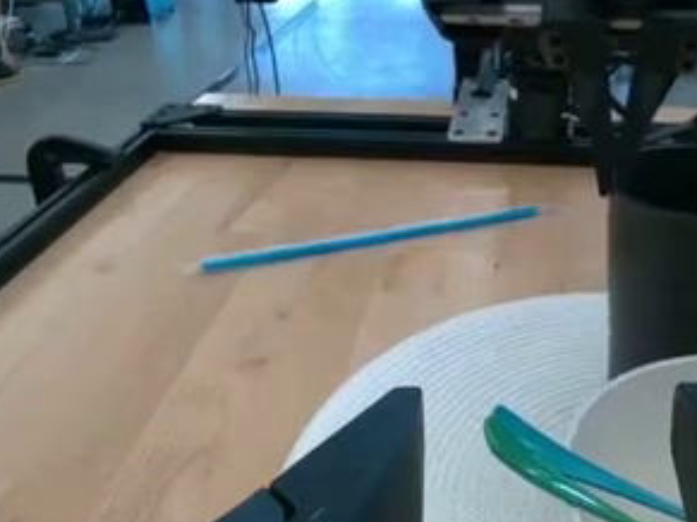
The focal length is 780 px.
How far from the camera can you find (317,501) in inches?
2.87

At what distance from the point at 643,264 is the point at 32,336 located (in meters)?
0.371

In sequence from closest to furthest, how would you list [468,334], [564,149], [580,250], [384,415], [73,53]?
[384,415] → [468,334] → [580,250] → [564,149] → [73,53]

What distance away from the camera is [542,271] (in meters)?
0.531

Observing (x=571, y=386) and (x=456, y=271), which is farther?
(x=456, y=271)

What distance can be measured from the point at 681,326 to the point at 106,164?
0.526m

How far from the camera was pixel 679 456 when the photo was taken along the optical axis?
0.323 feet

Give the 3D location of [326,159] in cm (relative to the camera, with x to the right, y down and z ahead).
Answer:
(-1.7, -9.5, 73.8)

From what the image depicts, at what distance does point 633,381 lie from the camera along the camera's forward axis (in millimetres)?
308

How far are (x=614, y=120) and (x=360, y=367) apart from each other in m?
0.199

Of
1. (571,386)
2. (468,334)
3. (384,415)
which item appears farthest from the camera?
(468,334)

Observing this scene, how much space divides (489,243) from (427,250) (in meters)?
0.047

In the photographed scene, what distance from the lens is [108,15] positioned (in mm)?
4946

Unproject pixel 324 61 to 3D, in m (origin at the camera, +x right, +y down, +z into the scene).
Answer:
(-0.095, -0.914, 3.627)

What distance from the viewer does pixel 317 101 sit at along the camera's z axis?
2.795ft

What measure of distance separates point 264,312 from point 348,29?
149.71 inches

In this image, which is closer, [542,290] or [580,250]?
[542,290]

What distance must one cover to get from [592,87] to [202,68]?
3.920 meters

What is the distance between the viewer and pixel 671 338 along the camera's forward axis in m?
0.330

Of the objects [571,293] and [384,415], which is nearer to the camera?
[384,415]

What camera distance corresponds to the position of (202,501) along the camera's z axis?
1.218 ft

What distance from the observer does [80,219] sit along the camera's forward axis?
2.139 feet

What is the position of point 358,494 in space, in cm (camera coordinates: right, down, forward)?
(0.1, 2.2, 7.3)
